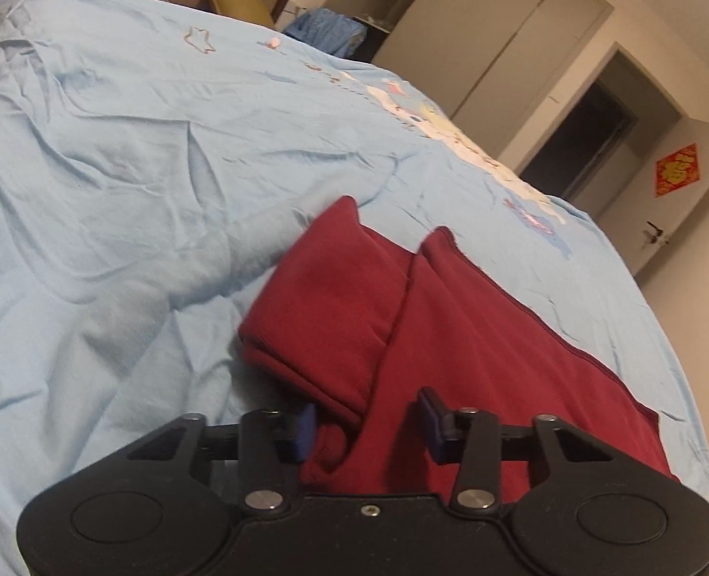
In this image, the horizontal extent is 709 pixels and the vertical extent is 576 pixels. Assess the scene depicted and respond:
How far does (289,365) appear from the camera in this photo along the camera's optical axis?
13.3cm

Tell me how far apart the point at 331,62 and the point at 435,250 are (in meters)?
1.077

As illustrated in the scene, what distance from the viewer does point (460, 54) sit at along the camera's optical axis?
7.527ft

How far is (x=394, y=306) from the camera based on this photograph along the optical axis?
20.5 centimetres

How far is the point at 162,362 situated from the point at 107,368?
22mm

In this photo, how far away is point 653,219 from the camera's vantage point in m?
1.781

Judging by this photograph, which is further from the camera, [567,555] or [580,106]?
[580,106]

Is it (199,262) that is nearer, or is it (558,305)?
(199,262)

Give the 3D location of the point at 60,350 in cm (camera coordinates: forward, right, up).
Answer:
(9.8, -10.8, -2.1)

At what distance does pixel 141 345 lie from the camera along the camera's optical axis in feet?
0.384

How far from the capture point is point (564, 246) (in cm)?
79.7

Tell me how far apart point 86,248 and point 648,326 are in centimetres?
110.8

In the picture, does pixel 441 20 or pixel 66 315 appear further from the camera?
pixel 441 20

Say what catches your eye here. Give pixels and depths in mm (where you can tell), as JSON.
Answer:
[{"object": "light blue bed sheet", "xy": [125, 169], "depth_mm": 179}, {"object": "dark red knit garment", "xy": [487, 343]}, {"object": "sleeve", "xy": [328, 304], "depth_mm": 170}]

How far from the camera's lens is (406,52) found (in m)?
2.423

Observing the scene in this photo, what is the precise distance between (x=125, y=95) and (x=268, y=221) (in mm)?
199

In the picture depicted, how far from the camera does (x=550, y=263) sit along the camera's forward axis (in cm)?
58.9

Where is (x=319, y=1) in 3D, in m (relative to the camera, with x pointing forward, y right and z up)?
(2.060, -0.289, 2.153)
